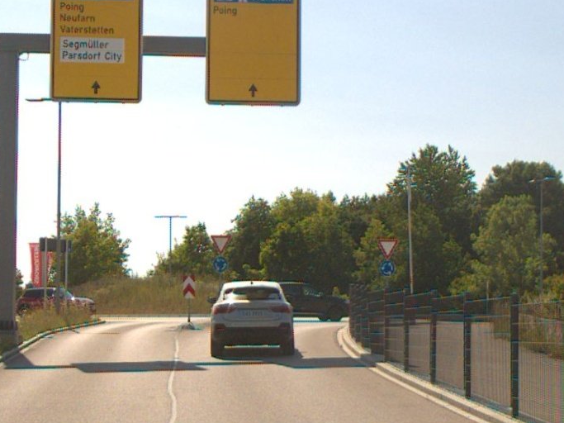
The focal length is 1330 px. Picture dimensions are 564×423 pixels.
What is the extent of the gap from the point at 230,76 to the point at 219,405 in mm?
17417

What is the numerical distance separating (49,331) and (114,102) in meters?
9.87

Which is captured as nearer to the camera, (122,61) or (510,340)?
(510,340)

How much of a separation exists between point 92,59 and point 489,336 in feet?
63.3

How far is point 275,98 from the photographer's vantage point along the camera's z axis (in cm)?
3400

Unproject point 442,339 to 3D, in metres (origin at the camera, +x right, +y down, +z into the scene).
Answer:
(2.38, 1.81, 19.83)

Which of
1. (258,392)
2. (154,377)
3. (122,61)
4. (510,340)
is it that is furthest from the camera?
(122,61)

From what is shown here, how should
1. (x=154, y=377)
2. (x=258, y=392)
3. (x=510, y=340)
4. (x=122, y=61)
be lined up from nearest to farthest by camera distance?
(x=510, y=340) < (x=258, y=392) < (x=154, y=377) < (x=122, y=61)

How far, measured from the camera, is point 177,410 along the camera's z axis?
17.0 m

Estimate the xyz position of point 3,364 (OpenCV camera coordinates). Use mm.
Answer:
(-5677, 2971, 26964)

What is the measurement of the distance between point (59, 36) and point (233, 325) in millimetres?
9742

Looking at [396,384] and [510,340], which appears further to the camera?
[396,384]

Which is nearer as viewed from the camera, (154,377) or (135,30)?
(154,377)

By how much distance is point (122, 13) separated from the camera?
111 ft

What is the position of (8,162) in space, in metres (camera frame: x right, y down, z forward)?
(-6.88, -1.17, 33.55)

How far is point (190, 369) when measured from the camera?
24.5 metres

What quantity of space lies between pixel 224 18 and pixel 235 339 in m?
9.42

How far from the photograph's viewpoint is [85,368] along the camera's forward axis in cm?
2546

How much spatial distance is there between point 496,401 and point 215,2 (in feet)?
63.6

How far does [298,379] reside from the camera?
21793mm

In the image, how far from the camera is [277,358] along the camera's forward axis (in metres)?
27.8

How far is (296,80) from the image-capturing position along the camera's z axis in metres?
34.1

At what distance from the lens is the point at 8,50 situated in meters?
33.7
